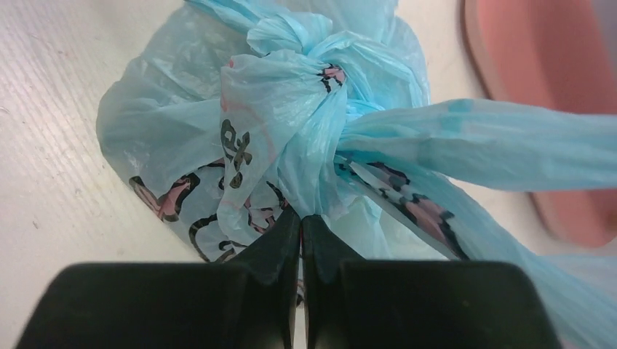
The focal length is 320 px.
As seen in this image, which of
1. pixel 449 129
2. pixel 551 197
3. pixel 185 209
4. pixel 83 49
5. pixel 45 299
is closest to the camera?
pixel 45 299

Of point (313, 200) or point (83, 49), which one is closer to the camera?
point (313, 200)

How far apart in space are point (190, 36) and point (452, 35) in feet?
0.918

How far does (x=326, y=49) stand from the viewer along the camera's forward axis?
0.374ft

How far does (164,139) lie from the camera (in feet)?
0.620

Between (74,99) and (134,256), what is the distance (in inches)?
4.82

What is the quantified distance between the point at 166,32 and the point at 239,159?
0.400ft

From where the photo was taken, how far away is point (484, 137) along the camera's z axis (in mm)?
91

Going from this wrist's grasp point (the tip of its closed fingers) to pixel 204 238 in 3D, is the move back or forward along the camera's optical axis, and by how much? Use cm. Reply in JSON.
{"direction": "forward", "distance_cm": 5.4}

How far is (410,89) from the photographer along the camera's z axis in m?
0.130

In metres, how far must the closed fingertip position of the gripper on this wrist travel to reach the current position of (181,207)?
0.090

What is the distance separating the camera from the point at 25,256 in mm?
217

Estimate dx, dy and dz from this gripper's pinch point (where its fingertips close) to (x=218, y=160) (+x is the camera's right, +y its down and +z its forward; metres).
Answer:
(-0.048, -0.026, 0.036)

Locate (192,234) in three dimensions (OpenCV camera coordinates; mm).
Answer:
(-74, 39, 205)

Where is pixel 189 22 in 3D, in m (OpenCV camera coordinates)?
(-0.070, -0.091, 0.188)

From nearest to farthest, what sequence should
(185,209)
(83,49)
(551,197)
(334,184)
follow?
(334,184), (185,209), (83,49), (551,197)

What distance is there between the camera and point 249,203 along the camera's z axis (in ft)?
0.455

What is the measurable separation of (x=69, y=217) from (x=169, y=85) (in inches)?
4.99

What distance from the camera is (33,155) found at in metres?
0.216

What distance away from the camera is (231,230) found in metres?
0.159

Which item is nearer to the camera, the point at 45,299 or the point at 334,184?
the point at 45,299

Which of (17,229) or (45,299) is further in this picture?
(17,229)

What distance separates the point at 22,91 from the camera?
212 mm

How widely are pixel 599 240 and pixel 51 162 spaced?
0.594 metres

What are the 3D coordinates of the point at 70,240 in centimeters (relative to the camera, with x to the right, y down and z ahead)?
(-17.0, 4.8, 22.6)

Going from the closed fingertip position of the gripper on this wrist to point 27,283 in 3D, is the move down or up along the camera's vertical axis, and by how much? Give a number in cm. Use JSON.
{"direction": "down", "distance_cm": 5.8}

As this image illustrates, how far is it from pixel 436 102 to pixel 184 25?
0.258 m
